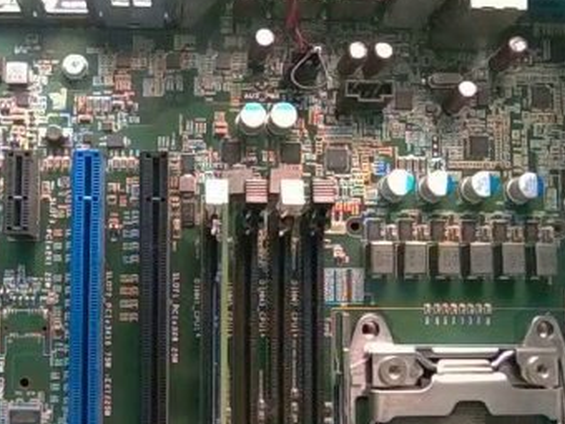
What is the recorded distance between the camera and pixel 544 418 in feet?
0.690

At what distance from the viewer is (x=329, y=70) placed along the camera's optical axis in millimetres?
221

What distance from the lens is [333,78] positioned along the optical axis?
0.726 feet

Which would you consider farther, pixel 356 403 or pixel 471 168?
pixel 471 168

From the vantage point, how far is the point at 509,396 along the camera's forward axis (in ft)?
0.676

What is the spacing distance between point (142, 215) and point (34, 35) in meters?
0.069

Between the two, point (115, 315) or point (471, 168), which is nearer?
point (115, 315)

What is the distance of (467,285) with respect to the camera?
0.217 m

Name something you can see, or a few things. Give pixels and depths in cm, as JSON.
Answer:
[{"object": "ram", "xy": [223, 383], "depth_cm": 19.3}]

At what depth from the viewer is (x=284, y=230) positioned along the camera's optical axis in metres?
0.204

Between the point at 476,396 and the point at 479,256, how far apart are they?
43 millimetres

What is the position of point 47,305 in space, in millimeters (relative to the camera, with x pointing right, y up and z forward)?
(-73, -28, 194)

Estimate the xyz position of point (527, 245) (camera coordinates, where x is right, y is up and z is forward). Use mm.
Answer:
(76, -11, 218)

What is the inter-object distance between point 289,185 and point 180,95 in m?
0.049

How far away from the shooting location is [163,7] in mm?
203

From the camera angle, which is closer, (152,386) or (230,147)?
(152,386)

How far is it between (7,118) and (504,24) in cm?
15.5

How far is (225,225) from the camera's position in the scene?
0.627ft
